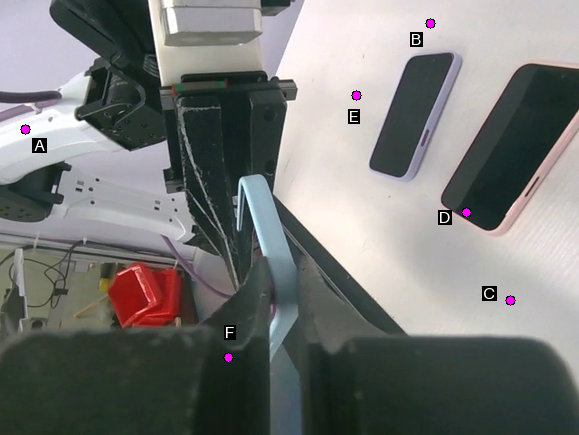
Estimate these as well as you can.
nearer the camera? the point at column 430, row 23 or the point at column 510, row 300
the point at column 510, row 300
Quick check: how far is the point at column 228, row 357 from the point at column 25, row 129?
approximately 15.1 inches
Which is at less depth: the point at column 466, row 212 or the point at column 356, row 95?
the point at column 466, row 212
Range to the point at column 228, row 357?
approximately 1.7 inches
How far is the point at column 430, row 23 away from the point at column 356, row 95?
approximately 5.2 inches
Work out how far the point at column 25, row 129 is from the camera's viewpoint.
approximately 12.8 inches
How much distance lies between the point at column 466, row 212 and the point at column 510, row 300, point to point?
approximately 3.4 inches
